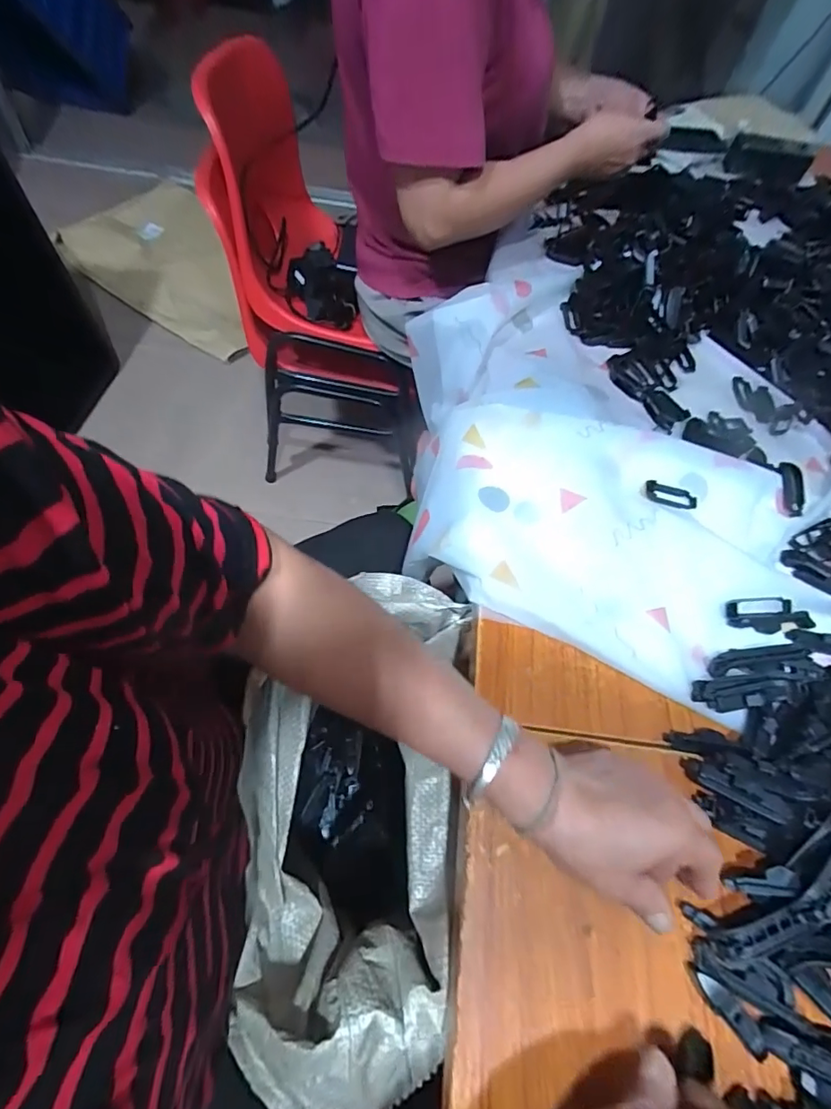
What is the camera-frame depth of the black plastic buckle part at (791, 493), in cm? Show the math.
Opposite edges: (789, 462), (796, 517)
True size across the view: about 5.5 cm
Apparent size = sqrt((796 - 789)^2 + (517 - 462)^2) = 55 px
Focal length: about 500 px
Distance = focal length * true size / apparent size = 500 * 5.5 / 55 = 50.0 cm
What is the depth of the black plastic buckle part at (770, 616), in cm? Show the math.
Opposite edges: (726, 619), (808, 614)
True size across the view: about 7.4 cm
Apparent size = sqrt((808 - 726)^2 + (619 - 614)^2) = 82 px
Distance = focal length * true size / apparent size = 500 * 7.4 / 82 = 45.1 cm
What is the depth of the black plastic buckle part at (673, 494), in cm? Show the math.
Opposite edges: (644, 488), (696, 504)
True size across the view: about 5.4 cm
Apparent size = sqrt((696 - 644)^2 + (504 - 488)^2) = 54 px
Distance = focal length * true size / apparent size = 500 * 5.4 / 54 = 50.0 cm
